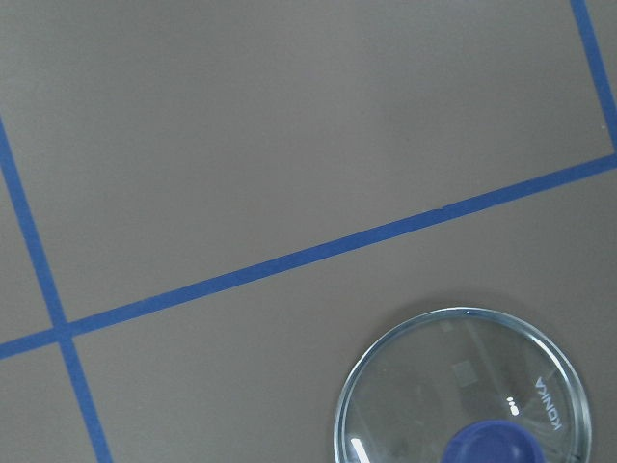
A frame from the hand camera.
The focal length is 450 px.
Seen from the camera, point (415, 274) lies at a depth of thirty-one centimetres.
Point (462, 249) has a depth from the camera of thirty-one centimetres.
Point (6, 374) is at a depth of thirty-one centimetres.
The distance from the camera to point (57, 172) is thirty-one centimetres.
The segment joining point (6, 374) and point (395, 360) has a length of twenty-seven centimetres.
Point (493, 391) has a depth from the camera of thirty-one centimetres.
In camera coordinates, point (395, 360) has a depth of thirty-one centimetres.
